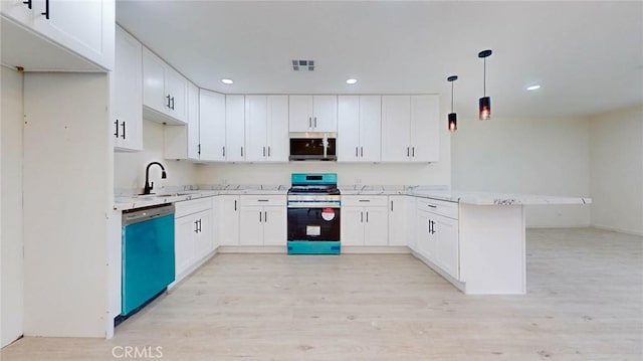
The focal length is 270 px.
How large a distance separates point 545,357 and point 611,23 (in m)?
2.70

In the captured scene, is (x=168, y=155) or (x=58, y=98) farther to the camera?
(x=168, y=155)

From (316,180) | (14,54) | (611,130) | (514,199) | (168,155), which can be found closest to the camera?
(14,54)

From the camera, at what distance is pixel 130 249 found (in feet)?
6.43

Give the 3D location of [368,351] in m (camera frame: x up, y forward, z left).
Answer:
(-1.06, 1.67, -0.29)

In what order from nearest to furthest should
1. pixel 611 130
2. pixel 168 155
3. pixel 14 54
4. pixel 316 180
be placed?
pixel 14 54, pixel 168 155, pixel 316 180, pixel 611 130

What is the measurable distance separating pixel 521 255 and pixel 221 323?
2.68m

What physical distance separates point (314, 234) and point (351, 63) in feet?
7.49

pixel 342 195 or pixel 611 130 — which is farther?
pixel 611 130

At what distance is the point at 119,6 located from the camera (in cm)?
200

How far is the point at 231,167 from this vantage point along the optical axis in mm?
4477

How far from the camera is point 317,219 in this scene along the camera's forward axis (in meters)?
3.85

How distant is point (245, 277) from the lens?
2955mm

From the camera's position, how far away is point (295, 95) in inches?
163

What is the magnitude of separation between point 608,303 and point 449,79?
109 inches

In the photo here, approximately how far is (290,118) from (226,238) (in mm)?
2026

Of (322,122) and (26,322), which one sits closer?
(26,322)

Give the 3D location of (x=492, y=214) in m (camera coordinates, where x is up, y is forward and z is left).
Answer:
(-0.32, 2.52, -1.60)

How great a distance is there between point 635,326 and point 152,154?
477 cm

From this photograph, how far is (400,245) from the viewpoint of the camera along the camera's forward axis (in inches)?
152

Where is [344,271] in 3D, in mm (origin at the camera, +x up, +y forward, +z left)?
(-1060, 3154, -265)

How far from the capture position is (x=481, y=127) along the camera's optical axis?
5.84m

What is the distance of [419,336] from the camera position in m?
1.82
